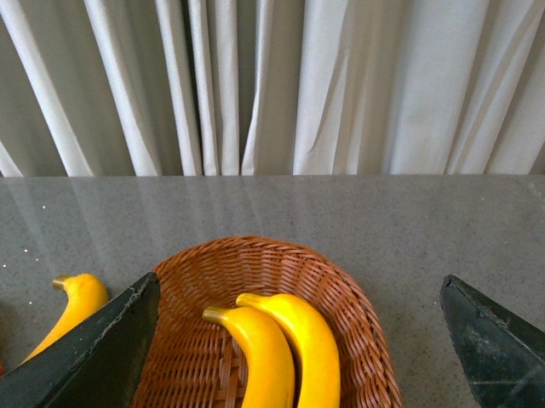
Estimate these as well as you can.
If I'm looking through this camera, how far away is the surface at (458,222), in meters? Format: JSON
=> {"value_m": 0.520}
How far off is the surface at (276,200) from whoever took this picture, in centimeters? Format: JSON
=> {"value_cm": 58.5}
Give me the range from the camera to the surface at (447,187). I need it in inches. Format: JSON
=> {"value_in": 24.1}
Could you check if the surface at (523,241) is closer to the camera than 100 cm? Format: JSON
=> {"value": true}
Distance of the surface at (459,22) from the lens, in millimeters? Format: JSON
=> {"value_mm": 477}
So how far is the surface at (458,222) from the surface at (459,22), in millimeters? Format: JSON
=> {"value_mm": 290}
